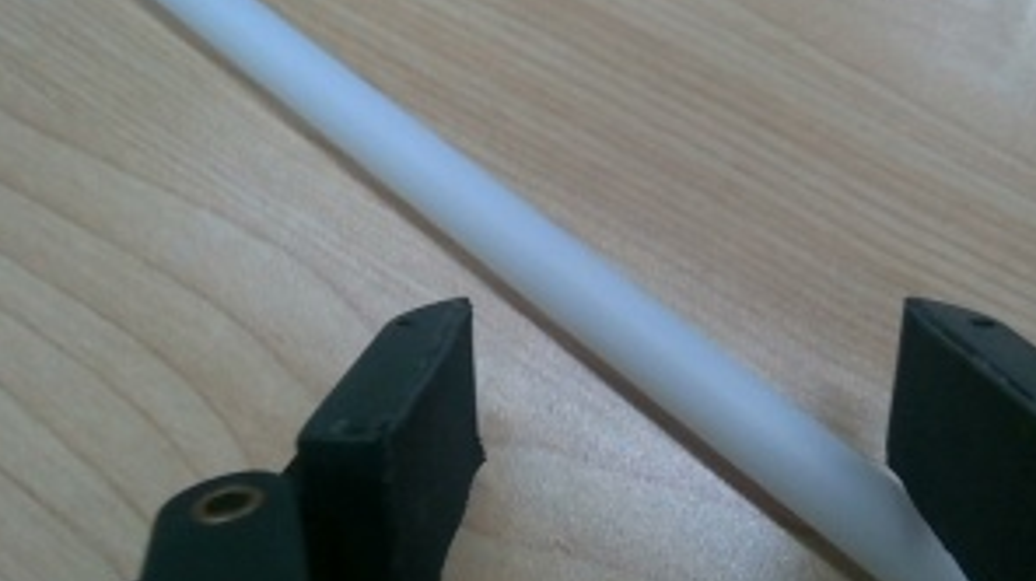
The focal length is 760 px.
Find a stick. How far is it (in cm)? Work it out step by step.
Pixel: (544, 260)
Opposite edges: (582, 348), (631, 284)
Size in the image = √((631 - 582)² + (348 - 284)²) = 81 px
True size ≈ 1.3 cm
Distance from the camera = focal length × true size / size in the image = 760 × 1.3 / 81 = 12.2 cm
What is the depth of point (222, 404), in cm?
11.9
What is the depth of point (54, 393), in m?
0.12
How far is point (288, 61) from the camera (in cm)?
13.9
